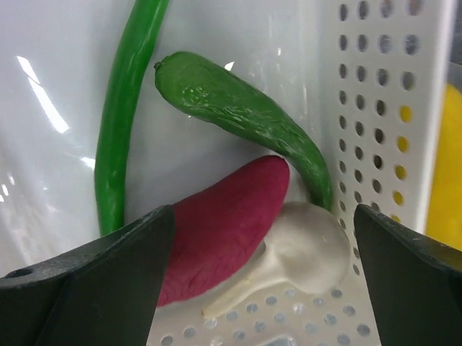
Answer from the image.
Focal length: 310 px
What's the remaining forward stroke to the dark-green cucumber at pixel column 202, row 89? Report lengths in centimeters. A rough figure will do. Approximately 4 centimeters.
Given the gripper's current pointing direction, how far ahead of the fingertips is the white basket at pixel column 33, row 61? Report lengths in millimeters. Approximately 47 millimeters.
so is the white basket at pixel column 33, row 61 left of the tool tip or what Yes.
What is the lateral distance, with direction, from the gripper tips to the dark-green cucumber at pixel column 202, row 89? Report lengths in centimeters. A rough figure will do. 3 centimeters left.
